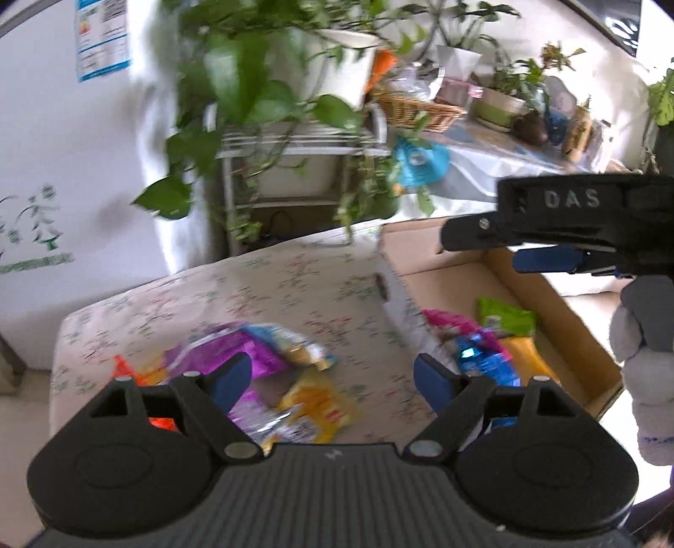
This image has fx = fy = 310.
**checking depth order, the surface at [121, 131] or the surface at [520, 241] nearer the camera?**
the surface at [520, 241]

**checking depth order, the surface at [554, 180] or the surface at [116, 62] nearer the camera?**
the surface at [554, 180]

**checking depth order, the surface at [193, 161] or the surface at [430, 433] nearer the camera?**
the surface at [430, 433]

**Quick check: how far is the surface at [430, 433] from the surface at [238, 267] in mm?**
391 millimetres

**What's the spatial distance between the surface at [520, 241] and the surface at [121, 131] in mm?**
363 millimetres

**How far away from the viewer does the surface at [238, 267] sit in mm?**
420 millimetres

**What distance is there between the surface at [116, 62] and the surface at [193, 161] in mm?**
153 millimetres

